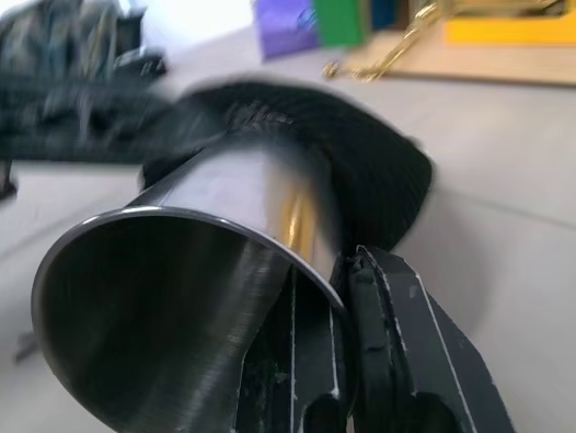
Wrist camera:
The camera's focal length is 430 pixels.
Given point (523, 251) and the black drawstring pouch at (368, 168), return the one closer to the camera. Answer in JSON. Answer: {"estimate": "black drawstring pouch at (368, 168)"}
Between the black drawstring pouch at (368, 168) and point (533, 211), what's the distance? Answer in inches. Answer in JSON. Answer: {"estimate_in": 4.4}
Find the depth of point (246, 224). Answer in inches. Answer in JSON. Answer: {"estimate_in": 2.5}
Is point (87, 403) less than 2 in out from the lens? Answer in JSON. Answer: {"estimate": false}
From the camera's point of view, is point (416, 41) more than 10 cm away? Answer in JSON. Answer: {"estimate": true}
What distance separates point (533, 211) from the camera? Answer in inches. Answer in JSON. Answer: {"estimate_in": 7.4}
